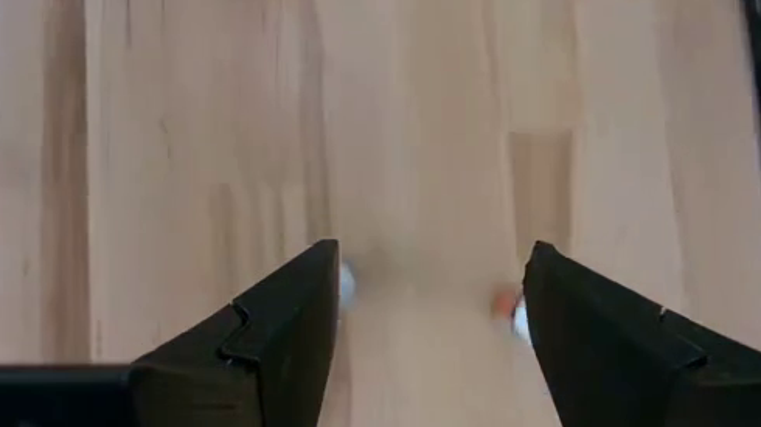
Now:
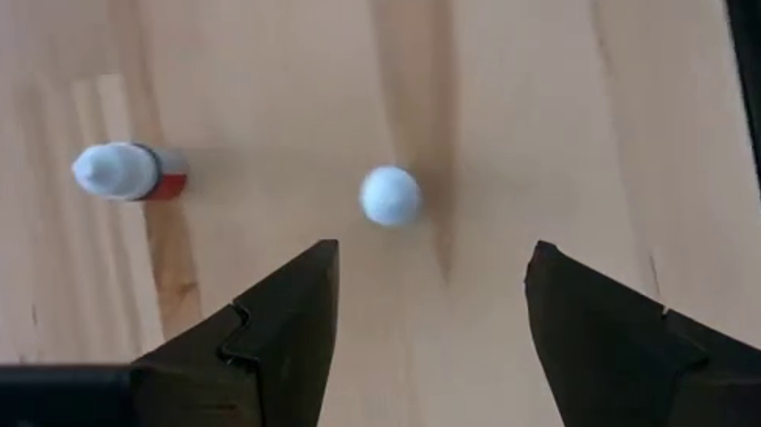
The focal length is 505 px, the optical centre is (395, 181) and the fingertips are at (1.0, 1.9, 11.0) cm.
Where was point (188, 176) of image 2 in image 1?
[353, 279]
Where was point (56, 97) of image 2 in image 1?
[245, 195]
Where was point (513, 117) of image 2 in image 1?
[612, 252]
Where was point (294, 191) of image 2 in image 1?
[437, 297]
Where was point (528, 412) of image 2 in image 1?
out of view
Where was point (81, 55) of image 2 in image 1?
[270, 164]
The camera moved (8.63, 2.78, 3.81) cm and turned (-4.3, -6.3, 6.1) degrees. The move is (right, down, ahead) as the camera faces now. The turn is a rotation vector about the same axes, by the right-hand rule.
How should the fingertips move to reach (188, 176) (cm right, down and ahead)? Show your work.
In image 1: (353, 279)
Lens distortion: small
With the camera's turn undone = (353, 279) rotated by (4.3, 6.3, -6.1) degrees = (417, 241)
Parallax in x = 417 − 188 = 229 px
Pixels from centre = 417 − 395 = 22 px
Depth = (focal length × move right − pixels from centre × move ahead) / parallax = (505 × 8.63 − 22 × 3.81) / 229 = (4358.15 − 83.82) / 229 = 4274.33 / 229 = 18.7 cm
Right of the camera = (x − centre x) × depth / focal length = (188 − 395) × 18.7 / 505 = -7.7 cm
Down from the camera = (y − centre y) × depth / focal length = (176 − 181) × 18.7 / 505 = -0.2 cm
From the fingertips = (right, down, depth) − fingertips = (-7.7, -0.2, 18.7) − (1.0, 1.9, 11.0) = (-8.7, -2.1, 7.7) cm
If I closed now, would that point be between the fingertips? no
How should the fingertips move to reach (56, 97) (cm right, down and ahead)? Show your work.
In image 1: (245, 195)
Lens distortion: small
With the camera's turn undone = (245, 195) rotated by (4.3, 6.3, -6.1) degrees = (304, 170)
Parallax in x = 304 − 56 = 248 px
Pixels from centre = 304 − 395 = -91 px
Depth = (focal length × move right − pixels from centre × move ahead) / parallax = (505 × 8.63 − (-91) × 3.81) / 248 = (4358.15 − (-346.71)) / 248 = 4704.86 / 248 = 19.0 cm
Right of the camera ≈ -12.9 cm
Down from the camera ≈ -3.2 cm
From the fingertips = (right, down, depth) − fingertips = (-12.9, -3.2, 19.0) − (1.0, 1.9, 11.0) = (-13.9, -5.1, 8.0) cm
If I closed now, would that point be between the fingertips? no
